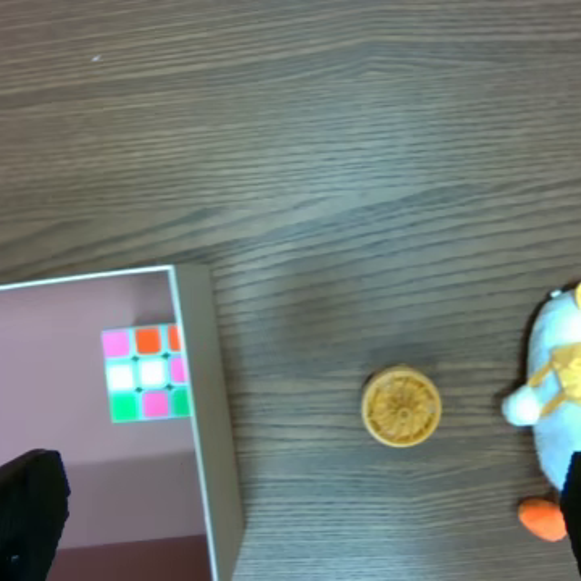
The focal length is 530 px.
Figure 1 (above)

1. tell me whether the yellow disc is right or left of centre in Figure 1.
right
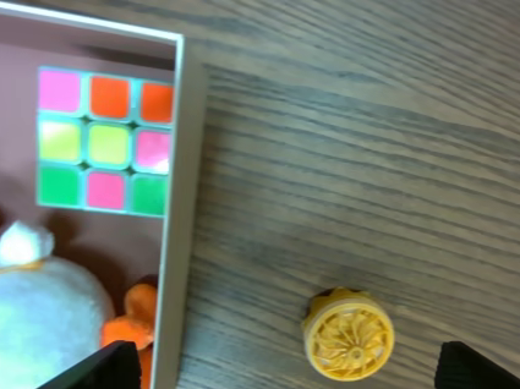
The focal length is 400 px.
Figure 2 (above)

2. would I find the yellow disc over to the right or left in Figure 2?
right
